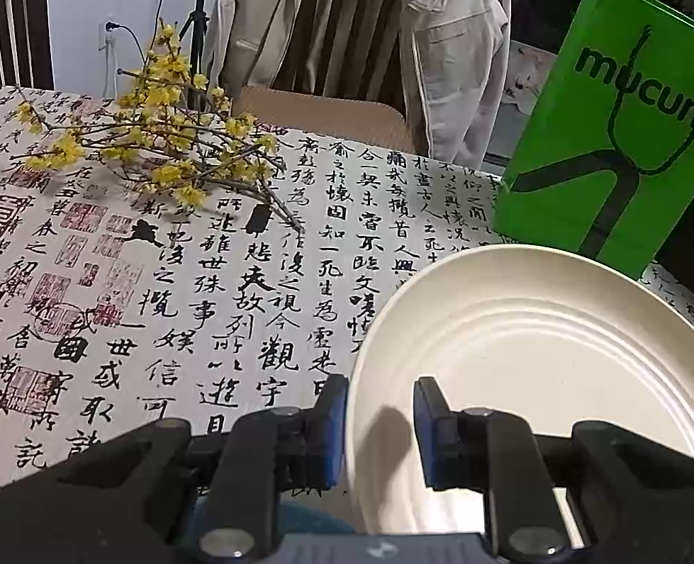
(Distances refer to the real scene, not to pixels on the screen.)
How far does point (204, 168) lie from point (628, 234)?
16.46 inches

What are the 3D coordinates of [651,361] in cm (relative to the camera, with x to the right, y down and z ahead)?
(14.2, 3.9, 21.7)

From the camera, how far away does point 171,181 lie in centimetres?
43.3

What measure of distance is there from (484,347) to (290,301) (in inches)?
9.17

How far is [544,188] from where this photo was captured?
0.487 m

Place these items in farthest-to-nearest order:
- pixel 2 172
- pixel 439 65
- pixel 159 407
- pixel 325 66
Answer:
pixel 325 66 > pixel 439 65 > pixel 2 172 > pixel 159 407

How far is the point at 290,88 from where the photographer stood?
45.45 inches

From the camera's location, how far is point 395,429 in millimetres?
161

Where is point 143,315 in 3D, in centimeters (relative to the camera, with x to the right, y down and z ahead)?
(-15.0, 2.6, 37.1)

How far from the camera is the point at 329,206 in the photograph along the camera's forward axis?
19.92 inches

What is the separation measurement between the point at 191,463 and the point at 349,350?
300 millimetres

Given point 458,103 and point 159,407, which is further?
point 458,103

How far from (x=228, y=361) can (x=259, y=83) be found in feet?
2.978

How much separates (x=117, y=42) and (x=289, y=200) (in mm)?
1305

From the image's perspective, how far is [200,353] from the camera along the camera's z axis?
360 mm

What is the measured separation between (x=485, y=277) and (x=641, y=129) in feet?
1.048

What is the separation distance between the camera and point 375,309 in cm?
42.5

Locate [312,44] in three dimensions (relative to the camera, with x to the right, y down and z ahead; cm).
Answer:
(-8.2, -52.8, 110.2)

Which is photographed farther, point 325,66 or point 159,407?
point 325,66

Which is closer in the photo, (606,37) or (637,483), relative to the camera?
(637,483)

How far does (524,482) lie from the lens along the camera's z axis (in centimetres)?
7.6

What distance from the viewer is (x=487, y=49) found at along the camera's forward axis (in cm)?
102.9

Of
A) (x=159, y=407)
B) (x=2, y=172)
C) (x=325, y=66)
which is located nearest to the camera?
(x=159, y=407)
